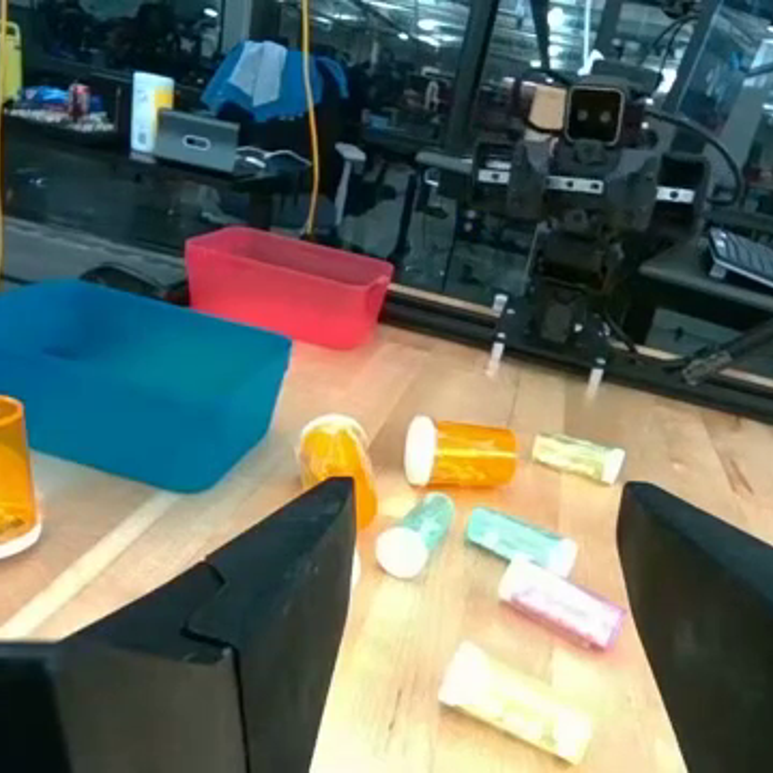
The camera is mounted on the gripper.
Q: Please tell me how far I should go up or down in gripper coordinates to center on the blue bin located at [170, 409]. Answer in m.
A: You'd move 0.082m down.
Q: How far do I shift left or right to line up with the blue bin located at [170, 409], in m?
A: About 0.151m to the left, I think.
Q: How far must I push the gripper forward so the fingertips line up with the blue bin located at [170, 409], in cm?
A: 25.7cm or so.
